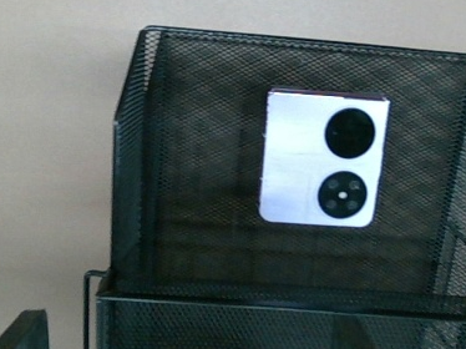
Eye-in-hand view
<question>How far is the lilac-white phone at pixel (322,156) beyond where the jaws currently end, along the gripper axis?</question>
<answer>142 millimetres</answer>
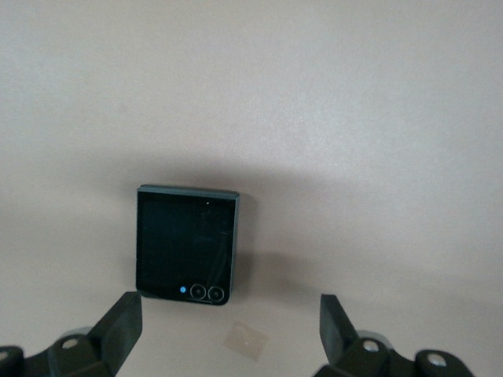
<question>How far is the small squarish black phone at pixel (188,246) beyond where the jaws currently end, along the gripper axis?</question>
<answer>58 millimetres</answer>
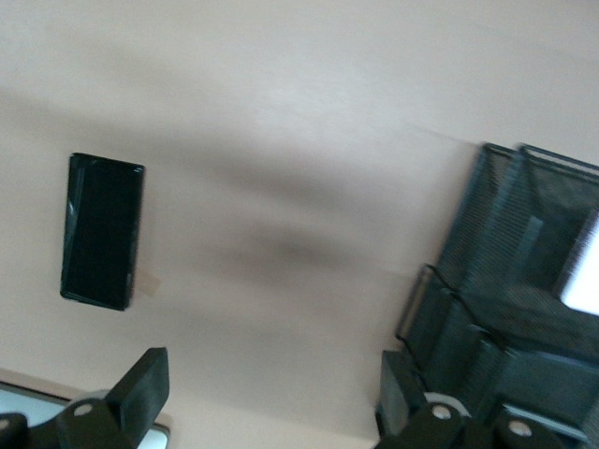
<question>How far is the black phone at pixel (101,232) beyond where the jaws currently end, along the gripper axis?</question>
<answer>208 millimetres</answer>
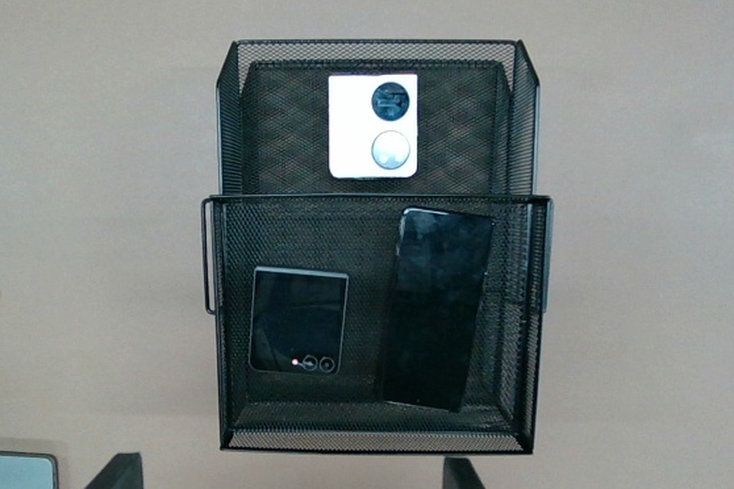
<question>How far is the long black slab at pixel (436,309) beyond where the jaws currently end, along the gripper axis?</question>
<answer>243 millimetres</answer>
